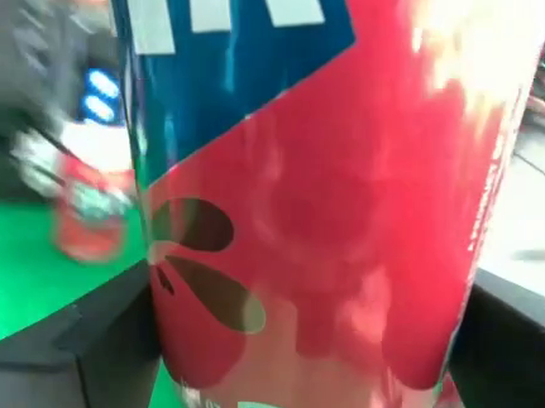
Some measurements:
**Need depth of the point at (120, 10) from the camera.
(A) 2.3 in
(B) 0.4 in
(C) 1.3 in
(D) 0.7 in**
(A)

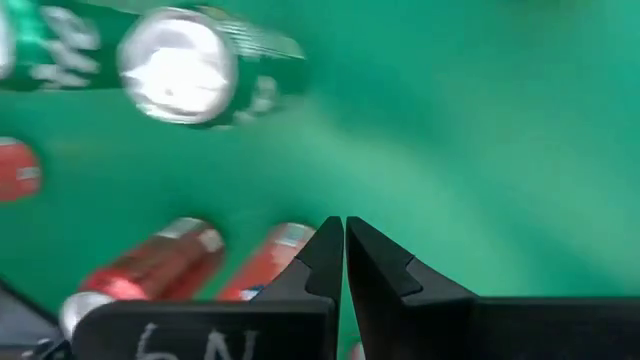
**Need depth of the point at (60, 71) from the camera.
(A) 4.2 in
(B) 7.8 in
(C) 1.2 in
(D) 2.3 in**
(B)

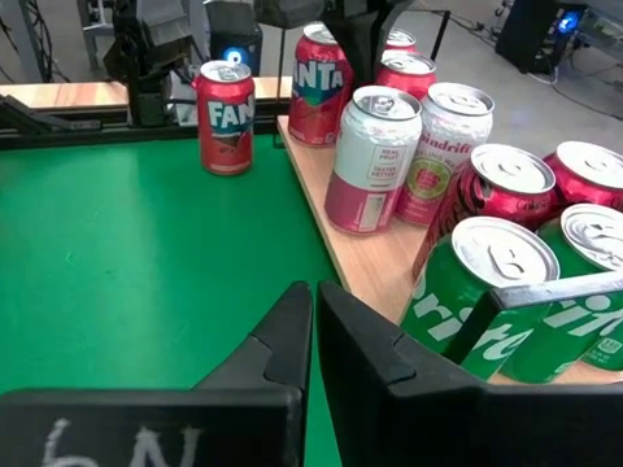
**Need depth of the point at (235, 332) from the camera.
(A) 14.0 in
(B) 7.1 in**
(A)

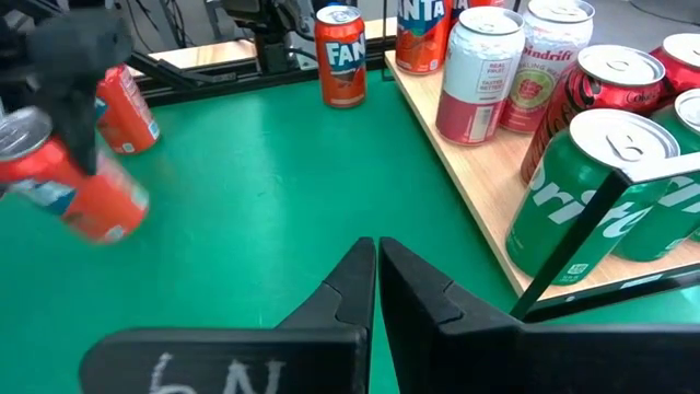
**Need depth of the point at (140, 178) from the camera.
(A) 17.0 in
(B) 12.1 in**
(A)

